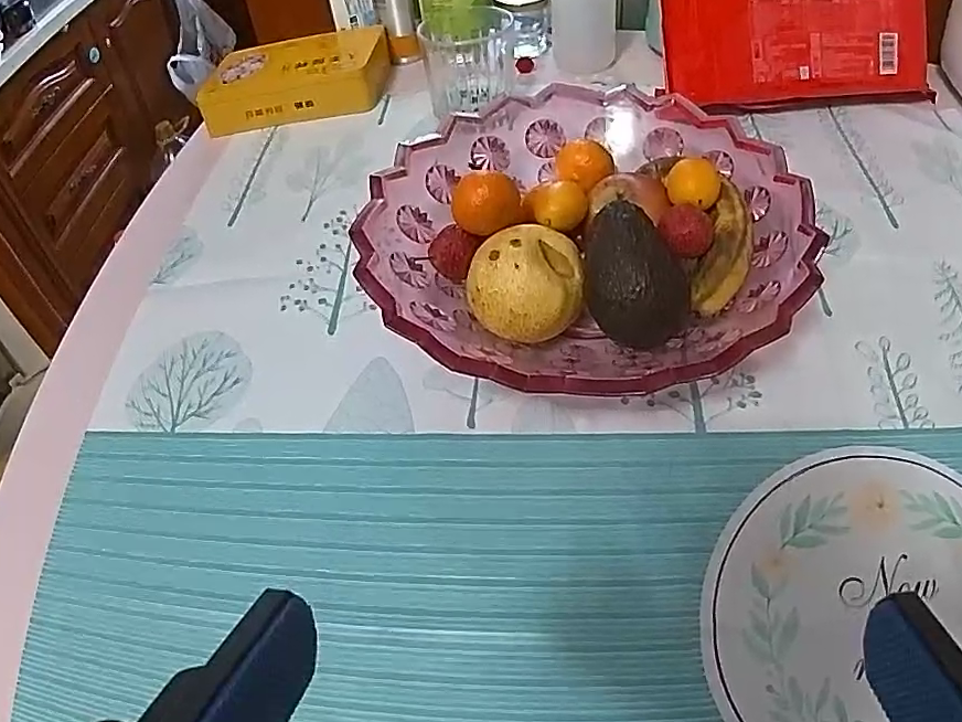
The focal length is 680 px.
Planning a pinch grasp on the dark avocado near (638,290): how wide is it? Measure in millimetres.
The dark avocado near (638,290): about 54mm.

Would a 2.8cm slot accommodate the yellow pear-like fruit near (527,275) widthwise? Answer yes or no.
no

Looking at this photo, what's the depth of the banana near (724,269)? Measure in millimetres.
Close to 375mm.

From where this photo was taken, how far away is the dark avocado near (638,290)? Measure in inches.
Its depth is about 13.9in.

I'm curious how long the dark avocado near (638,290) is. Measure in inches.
Estimated 3.0in.

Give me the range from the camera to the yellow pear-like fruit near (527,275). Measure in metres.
The camera is 0.351m from the yellow pear-like fruit near (527,275).

